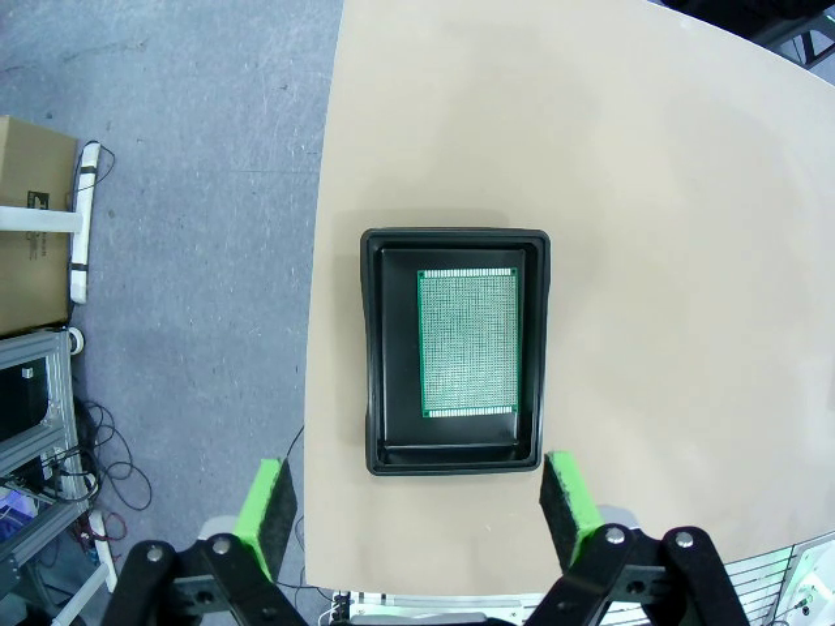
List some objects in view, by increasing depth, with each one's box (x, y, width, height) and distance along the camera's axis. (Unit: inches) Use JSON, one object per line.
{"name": "green perforated circuit board", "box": [418, 269, 101, 148], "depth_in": 14.5}
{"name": "black plastic tray", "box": [360, 228, 189, 248], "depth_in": 15.0}
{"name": "cardboard box", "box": [0, 116, 77, 220], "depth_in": 37.5}
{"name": "aluminum frame", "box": [0, 330, 89, 266], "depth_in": 41.9}

